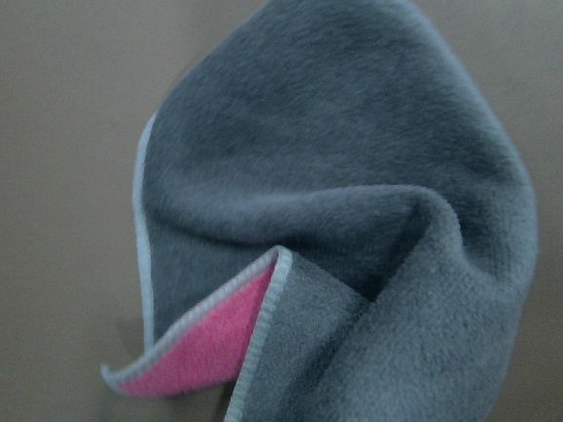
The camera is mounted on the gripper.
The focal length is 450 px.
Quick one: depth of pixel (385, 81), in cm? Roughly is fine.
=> 18 cm
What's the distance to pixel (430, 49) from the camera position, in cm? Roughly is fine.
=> 18 cm
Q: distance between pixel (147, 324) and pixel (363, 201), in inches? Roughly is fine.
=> 4 in
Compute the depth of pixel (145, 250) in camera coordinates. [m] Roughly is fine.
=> 0.20 m
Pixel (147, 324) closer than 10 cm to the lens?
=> No
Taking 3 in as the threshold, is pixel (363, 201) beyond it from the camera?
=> Yes
